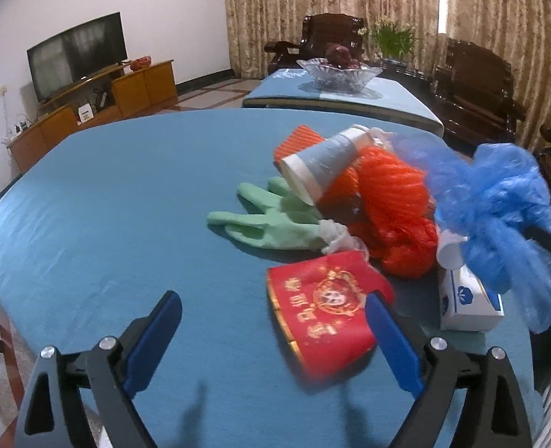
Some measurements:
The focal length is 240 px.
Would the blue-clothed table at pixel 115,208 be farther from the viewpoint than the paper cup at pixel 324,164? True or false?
True
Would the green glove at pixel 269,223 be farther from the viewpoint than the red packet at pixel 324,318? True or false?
True
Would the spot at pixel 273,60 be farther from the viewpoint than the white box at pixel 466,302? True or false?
True
